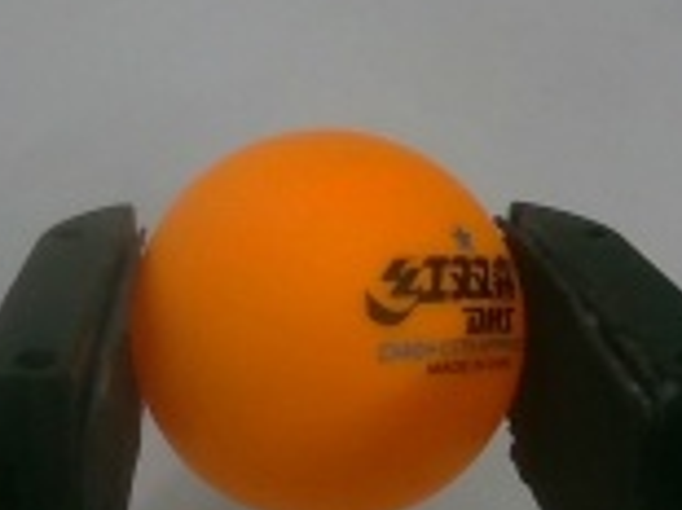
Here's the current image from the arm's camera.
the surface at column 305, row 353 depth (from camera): 2.8 in
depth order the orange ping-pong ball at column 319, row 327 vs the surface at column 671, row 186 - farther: the surface at column 671, row 186
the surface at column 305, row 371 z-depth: 2.8 in
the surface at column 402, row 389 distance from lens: 2.8 in
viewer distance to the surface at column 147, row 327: 3.2 in
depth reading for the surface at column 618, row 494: 2.9 in
